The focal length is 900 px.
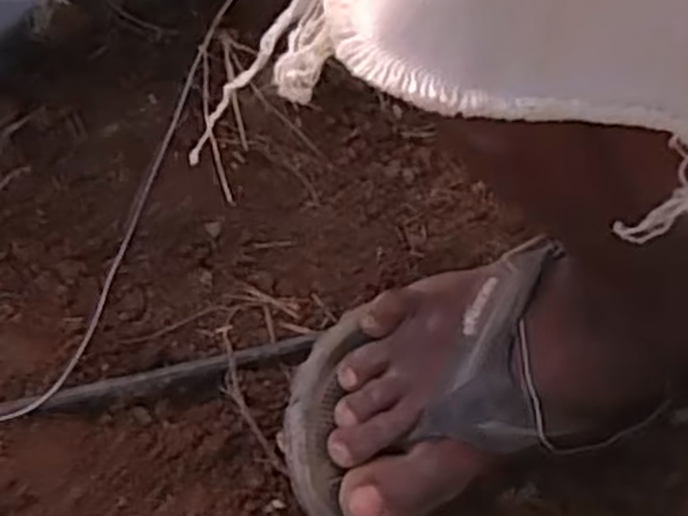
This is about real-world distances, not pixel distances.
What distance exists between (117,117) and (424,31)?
385 mm

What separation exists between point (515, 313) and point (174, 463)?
0.633 feet

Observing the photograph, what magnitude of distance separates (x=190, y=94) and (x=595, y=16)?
0.384m

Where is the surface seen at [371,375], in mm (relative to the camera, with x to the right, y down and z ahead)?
(14, 62, 474)

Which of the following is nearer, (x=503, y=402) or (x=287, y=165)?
(x=503, y=402)

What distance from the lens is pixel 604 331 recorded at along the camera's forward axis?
1.504ft

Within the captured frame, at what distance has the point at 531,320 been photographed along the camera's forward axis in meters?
0.463

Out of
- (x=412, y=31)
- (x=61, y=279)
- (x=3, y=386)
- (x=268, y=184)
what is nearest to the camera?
(x=412, y=31)

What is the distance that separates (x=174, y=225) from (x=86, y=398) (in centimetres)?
12.0

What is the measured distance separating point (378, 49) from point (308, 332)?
32.7cm

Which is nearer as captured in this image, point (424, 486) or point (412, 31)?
point (412, 31)

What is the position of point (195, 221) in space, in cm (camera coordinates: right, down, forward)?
(-8.6, -2.1, 51.4)

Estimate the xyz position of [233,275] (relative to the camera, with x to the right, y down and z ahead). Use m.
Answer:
(-0.062, 0.010, 0.503)

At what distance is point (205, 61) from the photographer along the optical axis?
536mm

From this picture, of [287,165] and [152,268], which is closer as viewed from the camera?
[152,268]

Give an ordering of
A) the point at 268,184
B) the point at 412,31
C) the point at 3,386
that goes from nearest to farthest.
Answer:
1. the point at 412,31
2. the point at 3,386
3. the point at 268,184

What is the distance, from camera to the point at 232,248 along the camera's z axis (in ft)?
1.682

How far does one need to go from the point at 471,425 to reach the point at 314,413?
0.257 feet

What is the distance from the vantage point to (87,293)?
474mm

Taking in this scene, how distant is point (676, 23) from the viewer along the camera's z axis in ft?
0.601

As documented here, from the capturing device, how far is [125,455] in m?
0.441

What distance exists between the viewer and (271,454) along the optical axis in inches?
18.51

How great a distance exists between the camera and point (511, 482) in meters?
0.513
